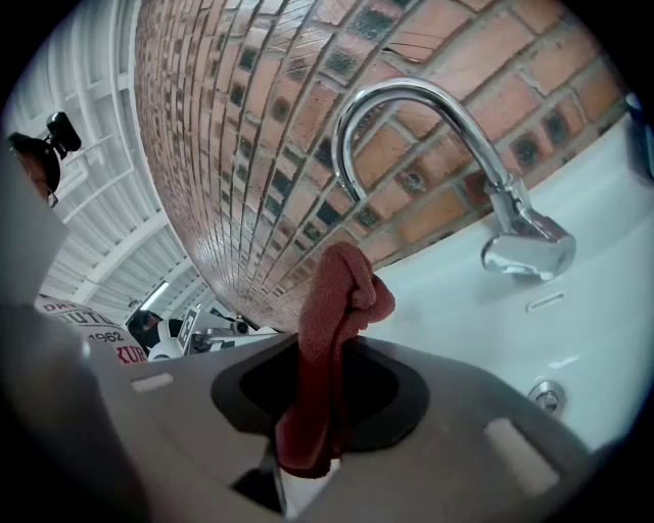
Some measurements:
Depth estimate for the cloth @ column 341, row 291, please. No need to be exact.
About 10 cm
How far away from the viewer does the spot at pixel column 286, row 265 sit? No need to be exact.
About 54 cm
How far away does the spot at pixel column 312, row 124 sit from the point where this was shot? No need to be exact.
About 20 cm
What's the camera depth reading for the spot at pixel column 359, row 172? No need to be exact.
About 22 cm
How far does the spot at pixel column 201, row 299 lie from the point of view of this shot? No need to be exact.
About 387 cm
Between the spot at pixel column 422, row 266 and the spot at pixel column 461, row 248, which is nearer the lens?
The spot at pixel column 461, row 248
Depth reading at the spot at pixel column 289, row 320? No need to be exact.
About 115 cm
